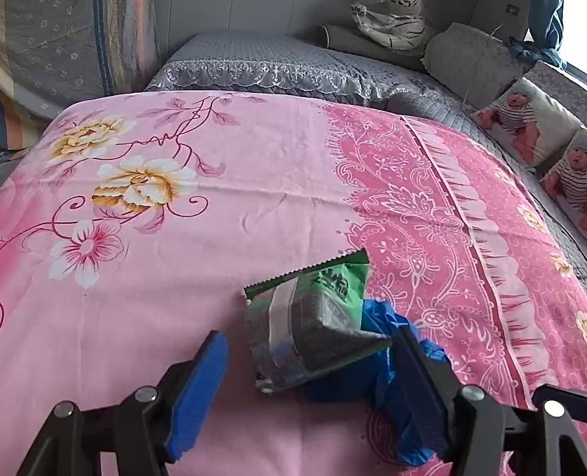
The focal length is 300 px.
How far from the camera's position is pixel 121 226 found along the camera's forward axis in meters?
0.205

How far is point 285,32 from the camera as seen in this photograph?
1.711 metres

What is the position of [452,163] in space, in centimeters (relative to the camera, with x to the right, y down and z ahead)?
(20.9, -10.3, 35.6)

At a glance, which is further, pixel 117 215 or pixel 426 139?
pixel 426 139

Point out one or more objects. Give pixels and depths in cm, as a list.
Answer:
- crumpled blue glove (382, 366): 13.3 cm
- pink floral bedsheet (112, 317): 15.7 cm

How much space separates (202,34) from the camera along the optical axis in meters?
1.475

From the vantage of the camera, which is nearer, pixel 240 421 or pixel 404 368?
pixel 404 368

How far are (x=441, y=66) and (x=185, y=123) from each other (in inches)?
74.24

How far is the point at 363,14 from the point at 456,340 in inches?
77.32

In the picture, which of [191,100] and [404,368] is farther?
[191,100]

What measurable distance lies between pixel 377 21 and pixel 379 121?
1.679m

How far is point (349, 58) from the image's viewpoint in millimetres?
1461

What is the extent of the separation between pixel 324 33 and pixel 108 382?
2003mm

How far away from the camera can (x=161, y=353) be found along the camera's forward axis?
149mm

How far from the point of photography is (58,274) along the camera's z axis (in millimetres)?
167

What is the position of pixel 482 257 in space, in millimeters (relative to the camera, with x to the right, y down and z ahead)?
(176, 16, 243)

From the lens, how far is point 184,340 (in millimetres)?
157

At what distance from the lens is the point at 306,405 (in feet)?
0.470
